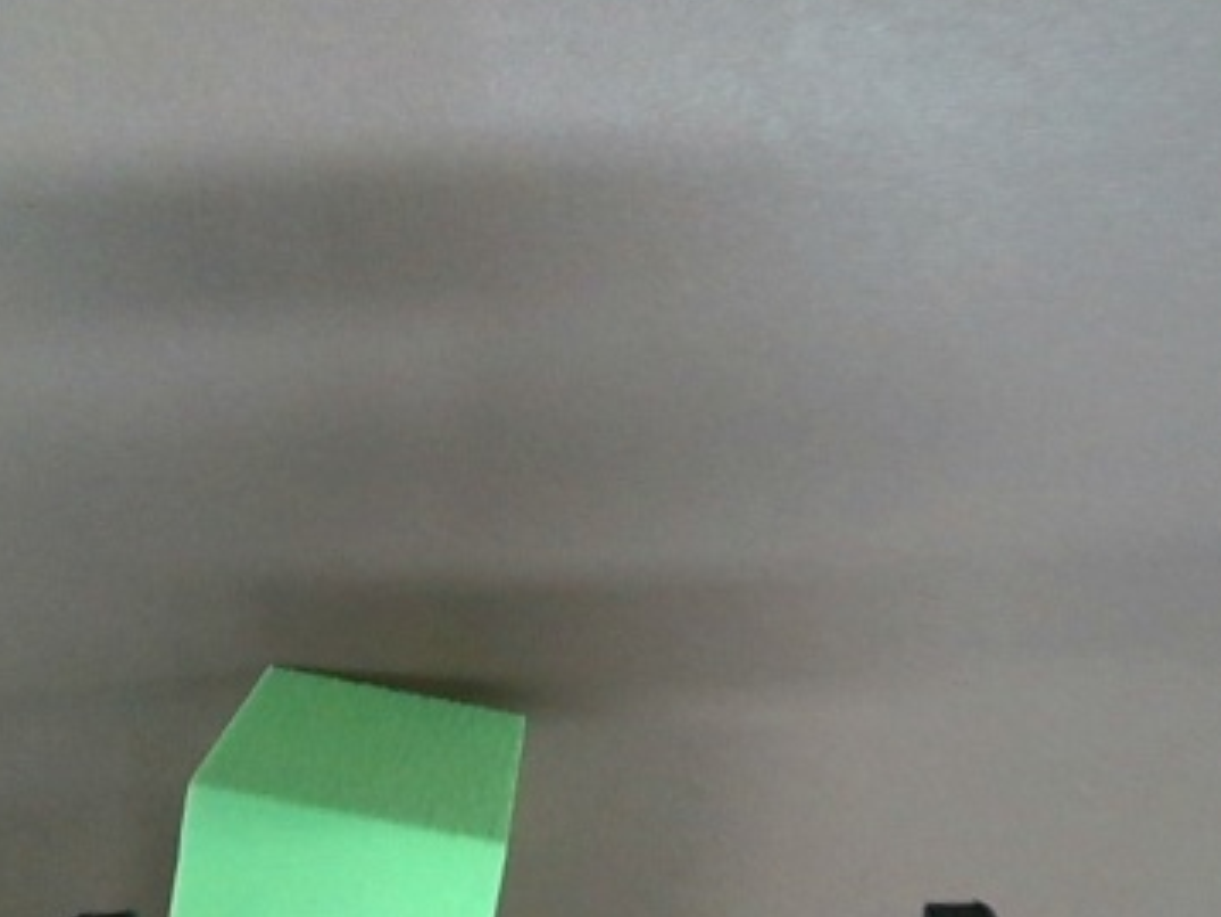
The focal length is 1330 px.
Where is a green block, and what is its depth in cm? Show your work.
Pixel: (349, 806)
Endpoints: (183, 858), (492, 916)
Size in pixels = √((492 − 183)² + (916 − 858)²) = 314 px
True size ≈ 5.9 cm
Distance = focal length × true size ÷ size in pixels = 1330 × 5.9 ÷ 314 = 25.0 cm
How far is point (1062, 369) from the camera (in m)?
0.283
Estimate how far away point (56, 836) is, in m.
0.308
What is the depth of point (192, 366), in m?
0.284
